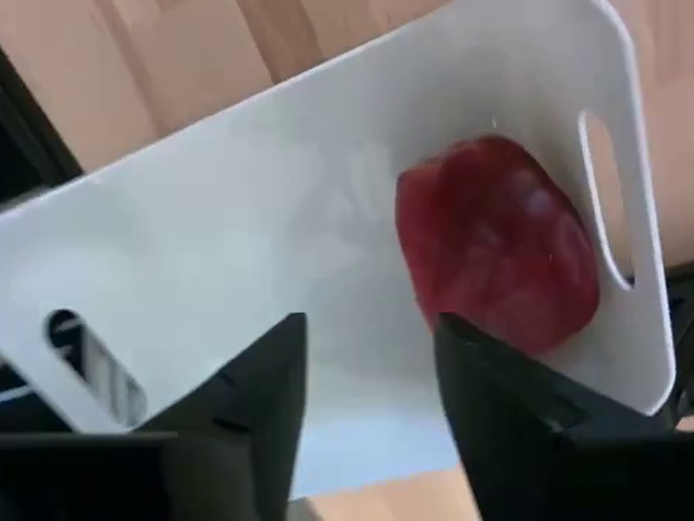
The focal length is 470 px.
Input: Please tell me the depth of the spot at pixel 428,265 as seen from the camera. No need to be exact. Spell it out.
Output: one hundred fifty-three millimetres
Input: How much distance separates the camera from the spot at pixel 660,332? No need to be exact. Spell it out.
Output: one hundred forty-two millimetres
Input: Which is farther from the spot the photo was taken from, the spot at pixel 258,361 or the spot at pixel 138,185?
Output: the spot at pixel 138,185
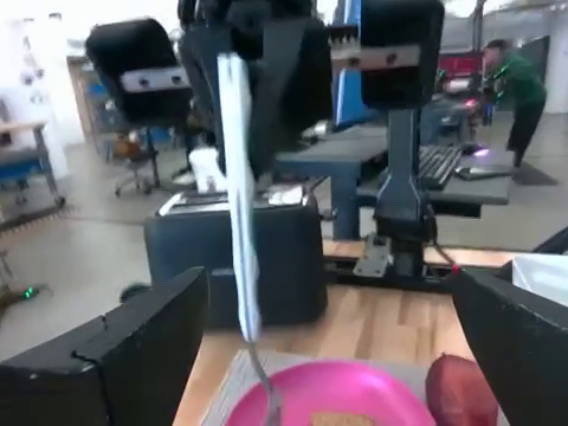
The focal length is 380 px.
Input: Please tell me the depth of the spot at pixel 68,157 as seen from the camera. No need to be exact. Spell it out.
Output: four thousand seven hundred forty-three millimetres
Input: How much distance separates the camera from the spot at pixel 285,350? No need to be exact. Spell it out.
Output: four hundred ninety-seven millimetres
Input: Which is farther from the spot the photo was taken from, the spot at pixel 146,104 or the spot at pixel 31,245?
Output: the spot at pixel 31,245
